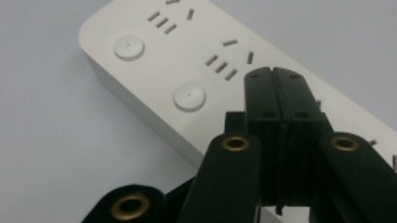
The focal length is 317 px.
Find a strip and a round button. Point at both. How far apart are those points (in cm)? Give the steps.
Strip: pixel (180, 58), depth ≈ 15.7 cm
Round button: pixel (188, 95), depth ≈ 14.7 cm
Offset in the image plane ≈ 2.0 cm
Depth offset = 15.7 - 14.7 = 1.0 cm
Straight-line distance = sqrt(offset in the image plane^2 + depth offset^2) = sqrt(2.0^2 + 1.0^2) = 2.2 cm
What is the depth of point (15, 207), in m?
0.15
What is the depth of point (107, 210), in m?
0.06
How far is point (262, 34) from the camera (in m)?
0.20
